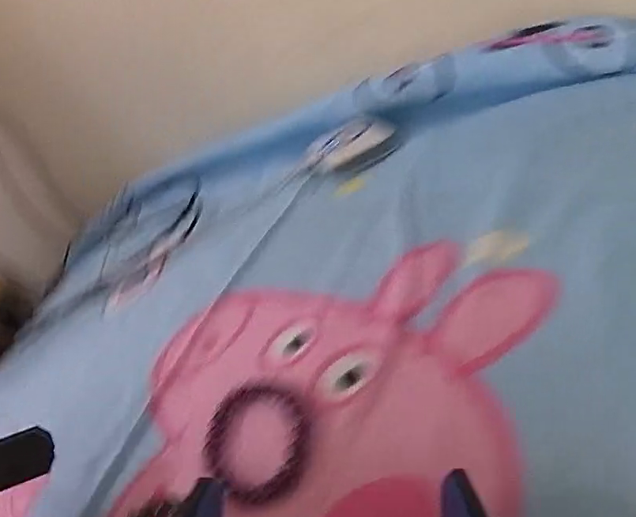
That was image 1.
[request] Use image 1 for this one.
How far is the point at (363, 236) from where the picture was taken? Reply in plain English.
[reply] Its depth is about 27.9 cm.
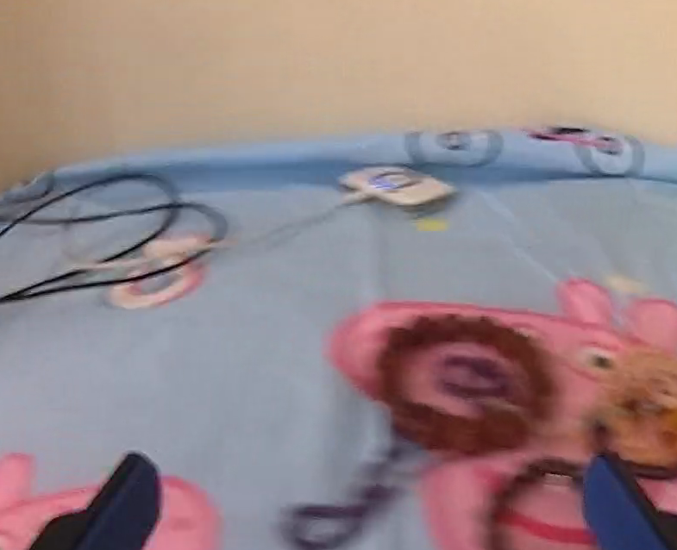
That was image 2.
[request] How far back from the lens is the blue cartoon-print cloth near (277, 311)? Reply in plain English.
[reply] The depth is 32.1 cm.
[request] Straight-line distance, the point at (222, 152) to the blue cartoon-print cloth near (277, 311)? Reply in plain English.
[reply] I'd say 24.2 cm.
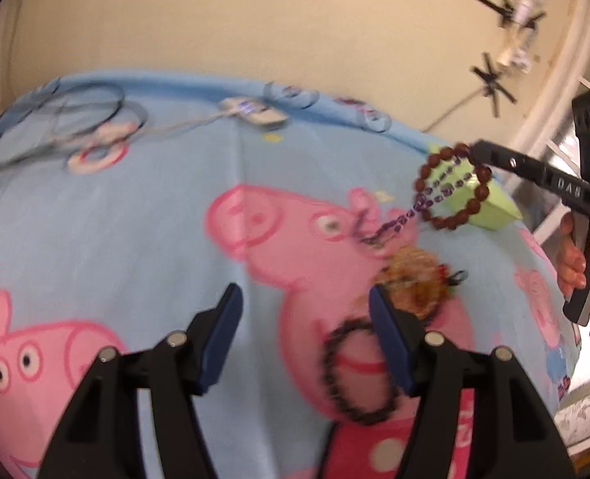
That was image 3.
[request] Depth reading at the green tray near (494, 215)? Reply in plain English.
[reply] 30.2 cm from the camera.
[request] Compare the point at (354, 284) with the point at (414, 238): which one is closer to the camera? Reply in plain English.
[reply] It's the point at (354, 284).
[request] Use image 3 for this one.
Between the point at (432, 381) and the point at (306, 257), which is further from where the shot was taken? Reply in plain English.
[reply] It would be the point at (306, 257).
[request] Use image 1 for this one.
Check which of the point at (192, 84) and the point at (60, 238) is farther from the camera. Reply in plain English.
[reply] That's the point at (60, 238).
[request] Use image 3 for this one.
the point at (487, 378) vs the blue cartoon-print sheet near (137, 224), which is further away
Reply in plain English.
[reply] That's the blue cartoon-print sheet near (137, 224).
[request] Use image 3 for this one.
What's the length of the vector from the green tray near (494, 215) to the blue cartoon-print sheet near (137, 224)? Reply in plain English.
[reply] Best guess: 44.8 cm.
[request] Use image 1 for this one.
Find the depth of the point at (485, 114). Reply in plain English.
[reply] Looks like 33.7 cm.
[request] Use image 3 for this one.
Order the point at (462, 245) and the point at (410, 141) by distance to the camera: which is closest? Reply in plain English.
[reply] The point at (462, 245), I think.
